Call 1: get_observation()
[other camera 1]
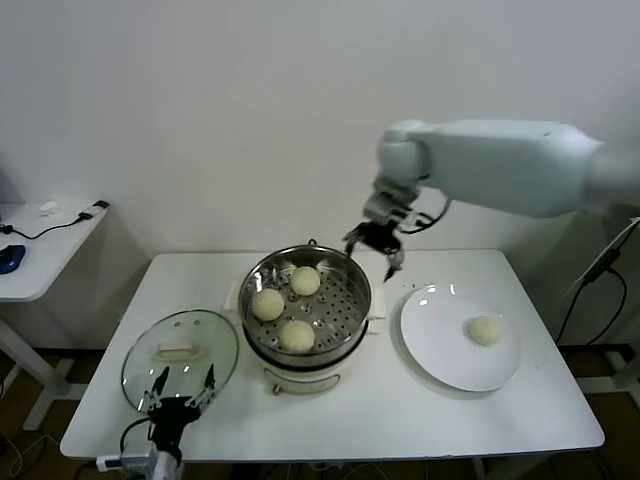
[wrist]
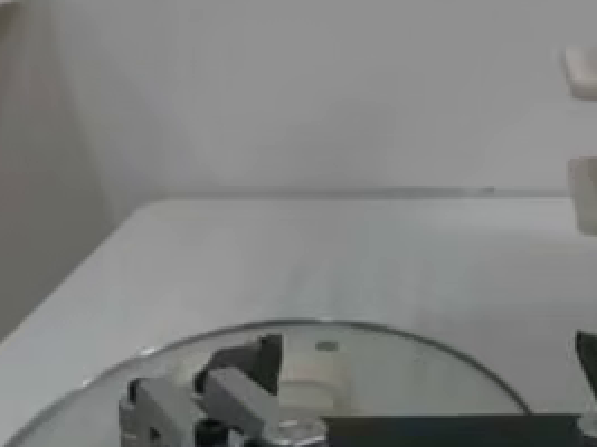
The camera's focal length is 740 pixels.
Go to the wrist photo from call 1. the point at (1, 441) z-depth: 42.9 centimeters
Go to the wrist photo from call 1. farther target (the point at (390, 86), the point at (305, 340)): the point at (390, 86)
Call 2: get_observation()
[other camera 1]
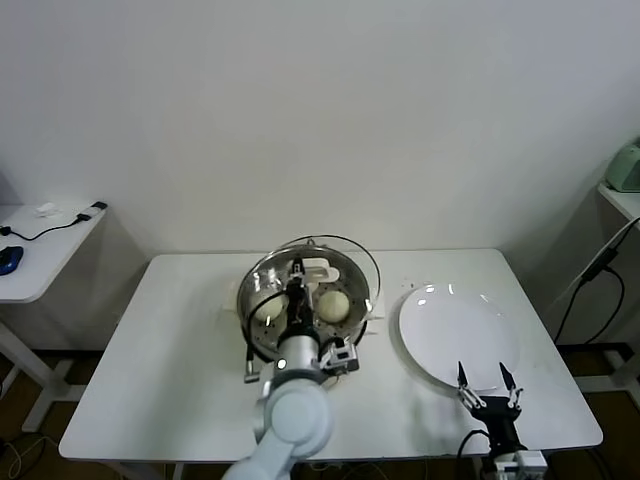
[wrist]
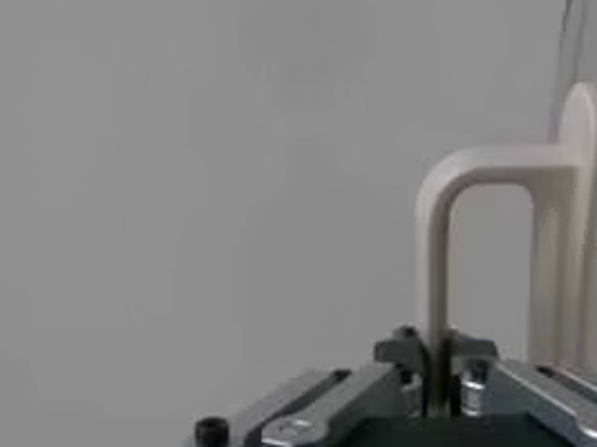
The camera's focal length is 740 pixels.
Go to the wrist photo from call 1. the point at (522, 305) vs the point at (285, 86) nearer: the point at (522, 305)
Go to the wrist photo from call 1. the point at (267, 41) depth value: 67.5 centimeters
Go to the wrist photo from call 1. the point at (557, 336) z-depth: 46.0 centimeters
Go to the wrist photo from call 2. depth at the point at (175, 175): 58.9 centimeters
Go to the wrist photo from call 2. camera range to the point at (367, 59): 53.6 centimeters
